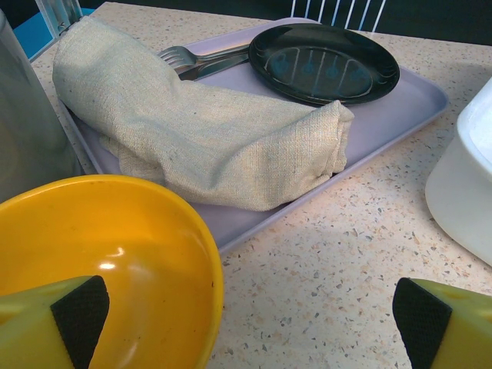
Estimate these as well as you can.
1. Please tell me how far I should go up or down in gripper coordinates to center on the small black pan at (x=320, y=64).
Up by 1.7 in
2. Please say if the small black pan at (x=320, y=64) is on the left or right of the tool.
Right
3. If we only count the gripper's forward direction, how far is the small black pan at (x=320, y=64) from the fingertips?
Around 10.2 in
